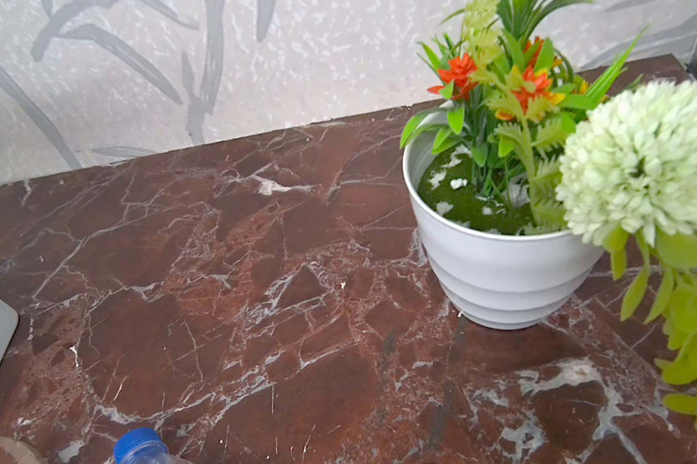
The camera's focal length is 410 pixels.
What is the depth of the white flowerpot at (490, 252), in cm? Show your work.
Actual span ≈ 11.6 cm
Opposite edges: (409, 195), (563, 303)
Span in the image = √((563 - 409)² + (303 - 195)²) = 188 px
Depth = focal length · actual span / span in the image = 410 · 11.6 / 188 = 25.3 cm
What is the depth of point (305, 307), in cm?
35.5
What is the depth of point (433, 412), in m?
0.281
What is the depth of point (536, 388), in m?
0.275
